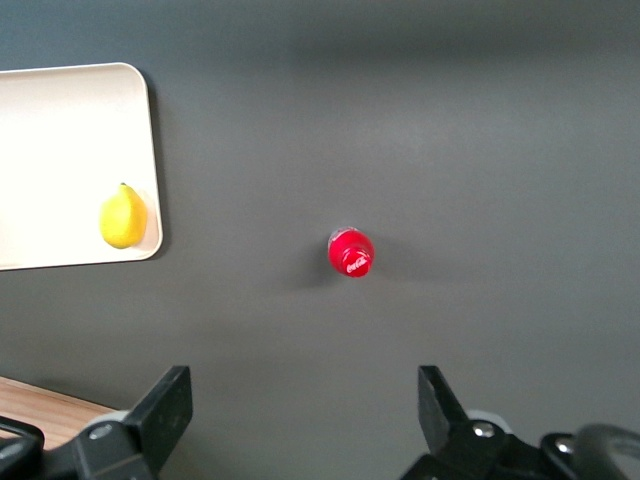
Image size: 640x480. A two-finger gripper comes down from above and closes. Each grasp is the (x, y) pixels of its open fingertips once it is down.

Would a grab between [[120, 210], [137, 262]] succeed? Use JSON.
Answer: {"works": false, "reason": "finger_hits_object"}

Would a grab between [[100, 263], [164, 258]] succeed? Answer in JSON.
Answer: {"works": false, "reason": "misses"}

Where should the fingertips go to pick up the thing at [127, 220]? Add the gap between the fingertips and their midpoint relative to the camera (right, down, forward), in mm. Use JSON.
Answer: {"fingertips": [[96, 223], [160, 219]], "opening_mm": 89, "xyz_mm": [-266, -26, 520]}

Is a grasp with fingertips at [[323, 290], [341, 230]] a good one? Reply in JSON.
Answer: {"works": false, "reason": "slips"}

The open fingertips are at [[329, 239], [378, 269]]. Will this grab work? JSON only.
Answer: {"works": true}

